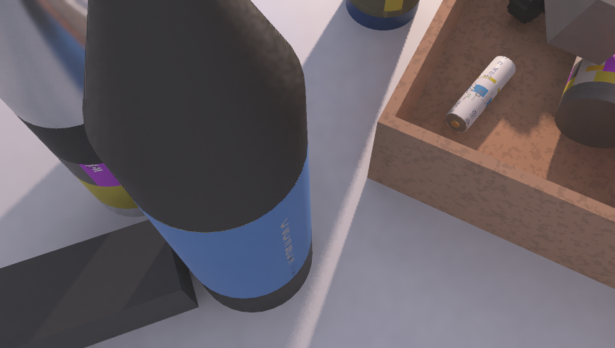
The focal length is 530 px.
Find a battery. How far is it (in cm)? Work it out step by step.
Pixel: (480, 94)
Edges: (451, 128), (510, 59)
Size in the image = √((510 − 451)² + (128 − 59)²) = 91 px
Real size ≈ 6.9 cm
Depth = focal length × real size ÷ size in the image = 530 × 6.9 ÷ 91 = 40.2 cm
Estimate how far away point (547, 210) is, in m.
0.30
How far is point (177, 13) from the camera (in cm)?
12.8
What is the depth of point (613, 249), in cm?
29.6
